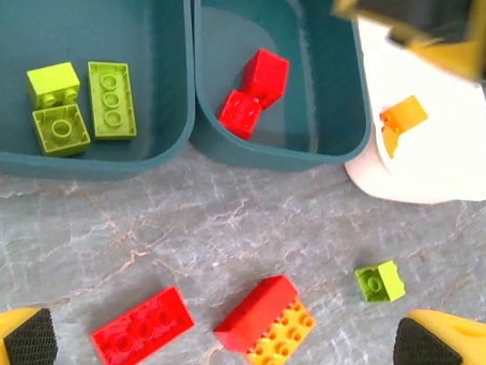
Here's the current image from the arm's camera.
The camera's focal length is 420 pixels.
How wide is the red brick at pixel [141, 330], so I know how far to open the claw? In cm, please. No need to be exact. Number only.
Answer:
3
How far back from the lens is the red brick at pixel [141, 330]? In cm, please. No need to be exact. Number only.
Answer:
28
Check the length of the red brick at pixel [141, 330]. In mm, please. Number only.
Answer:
63
